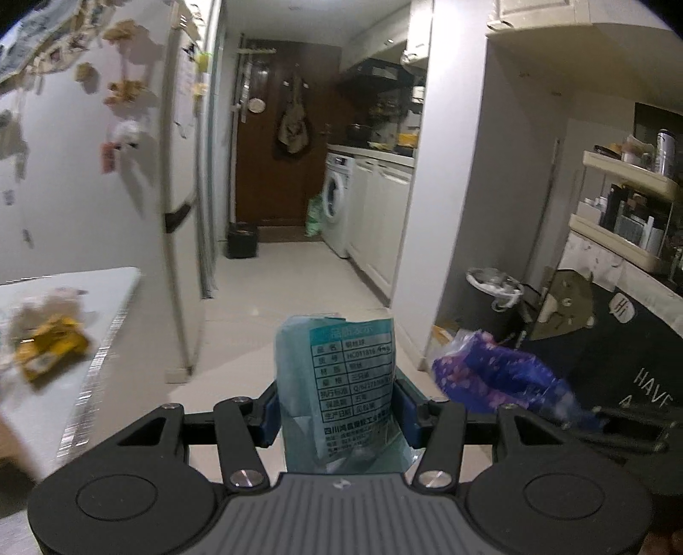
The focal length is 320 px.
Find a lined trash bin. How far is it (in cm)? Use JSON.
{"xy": [491, 299], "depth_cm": 111.0}
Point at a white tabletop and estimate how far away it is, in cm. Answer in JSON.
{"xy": [107, 299], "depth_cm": 36.4}
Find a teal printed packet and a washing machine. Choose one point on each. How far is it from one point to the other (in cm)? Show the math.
Teal printed packet: at (342, 384), depth ≈ 11.9 cm
Washing machine: at (337, 205), depth ≈ 245.6 cm
Gap in the image plane ≈ 88.1 cm
Depth gap = 245.6 − 11.9 = 233.7 cm
Distance = √(gap in the image plane² + depth gap²) = √(88.1² + 233.7²) = 249.8 cm
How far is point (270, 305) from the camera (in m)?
1.860
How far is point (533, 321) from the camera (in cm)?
93.0
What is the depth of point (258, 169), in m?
2.709
